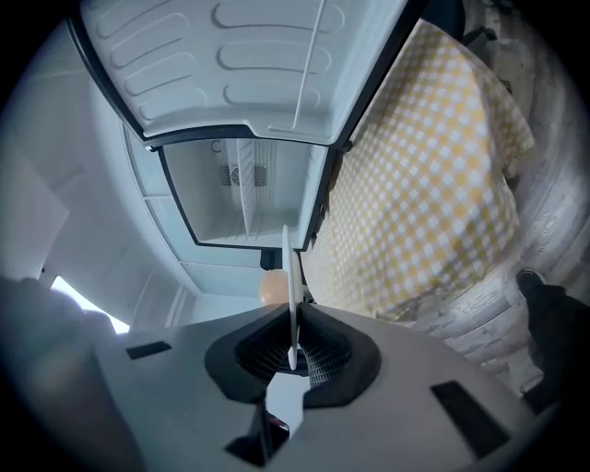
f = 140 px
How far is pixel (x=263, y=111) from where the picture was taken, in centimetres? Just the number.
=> 17.2
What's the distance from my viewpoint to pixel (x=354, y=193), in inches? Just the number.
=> 10.3
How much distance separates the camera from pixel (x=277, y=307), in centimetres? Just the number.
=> 9.3
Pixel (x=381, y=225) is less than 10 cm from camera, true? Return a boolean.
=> false
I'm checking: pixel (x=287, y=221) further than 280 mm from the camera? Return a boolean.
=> true
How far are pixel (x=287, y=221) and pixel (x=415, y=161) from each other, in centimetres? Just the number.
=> 52.5
